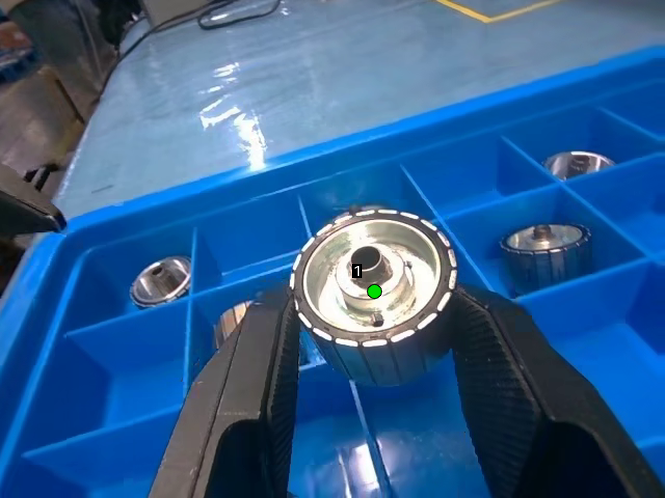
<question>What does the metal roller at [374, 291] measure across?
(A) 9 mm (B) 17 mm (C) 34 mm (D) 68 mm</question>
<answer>(C)</answer>
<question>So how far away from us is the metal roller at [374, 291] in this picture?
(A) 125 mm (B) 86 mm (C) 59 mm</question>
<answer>(B)</answer>
